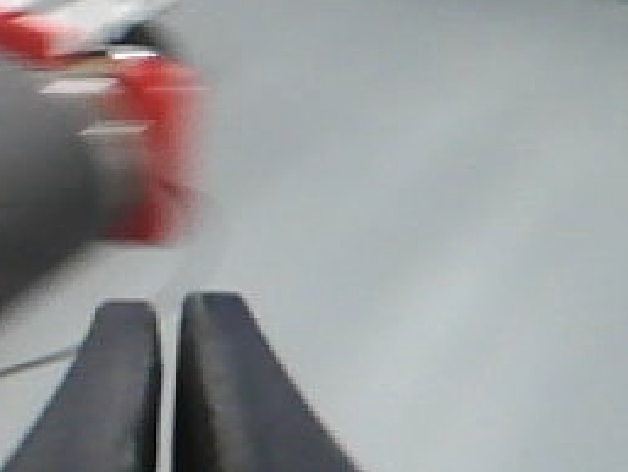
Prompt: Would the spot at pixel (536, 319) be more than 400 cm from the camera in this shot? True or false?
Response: False

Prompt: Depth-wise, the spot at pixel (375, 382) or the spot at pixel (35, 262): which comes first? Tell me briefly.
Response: That's the spot at pixel (35, 262).

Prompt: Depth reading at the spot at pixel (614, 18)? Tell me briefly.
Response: Somewhere near 267 cm.

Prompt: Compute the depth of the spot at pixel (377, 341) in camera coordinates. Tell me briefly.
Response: It's roughly 170 cm from the lens.

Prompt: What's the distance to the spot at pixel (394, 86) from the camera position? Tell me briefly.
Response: Approximately 234 cm.

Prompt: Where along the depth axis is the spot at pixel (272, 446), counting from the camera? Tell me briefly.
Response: The depth is 9 cm.

